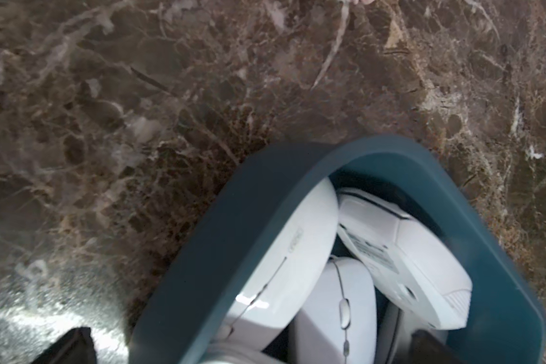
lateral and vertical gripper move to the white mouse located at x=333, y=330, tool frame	Right 4.1 cm / down 4.9 cm.
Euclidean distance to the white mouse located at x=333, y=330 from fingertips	7.6 cm.
